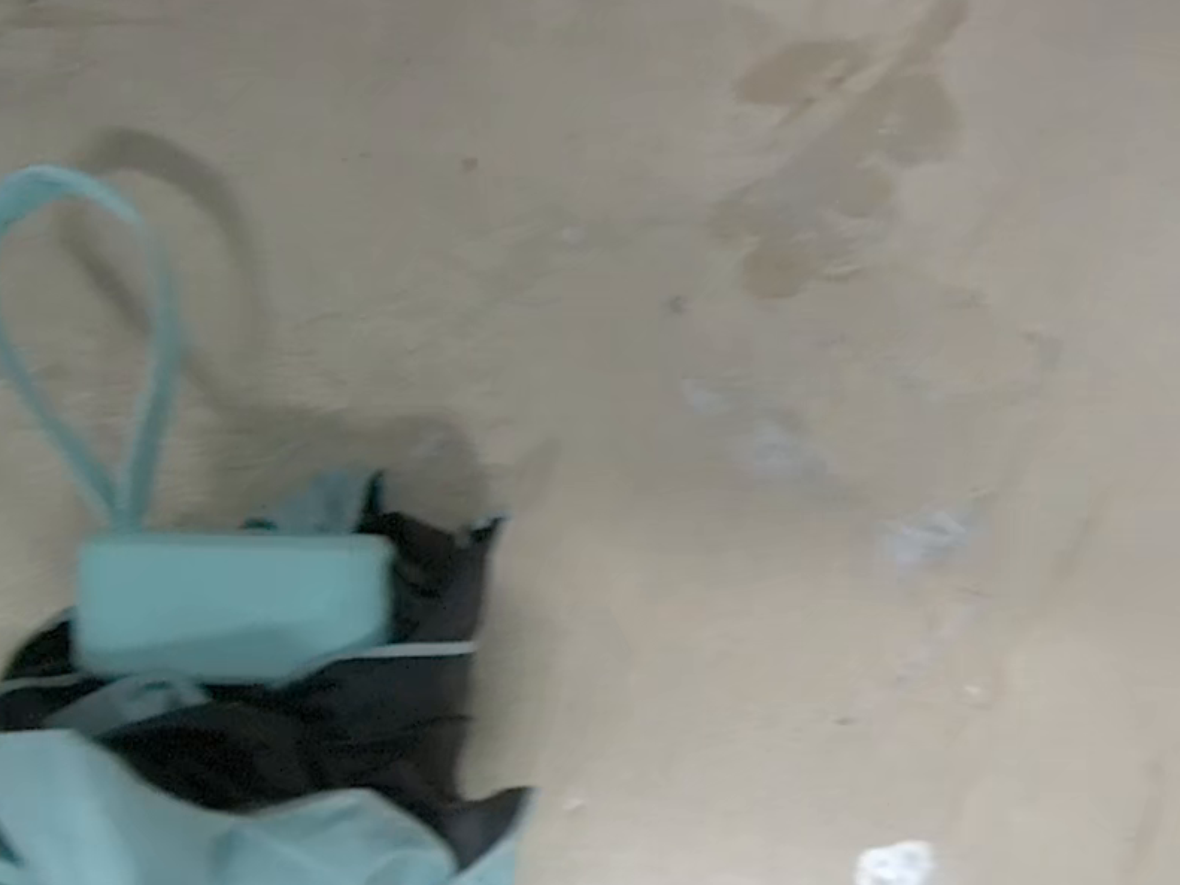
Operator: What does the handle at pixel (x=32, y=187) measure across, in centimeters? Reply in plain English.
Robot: The handle at pixel (x=32, y=187) is roughly 3.9 centimeters across.
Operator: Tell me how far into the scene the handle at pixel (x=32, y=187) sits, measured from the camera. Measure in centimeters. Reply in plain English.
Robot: Measured from the camera, the handle at pixel (x=32, y=187) is 20.4 centimeters away.
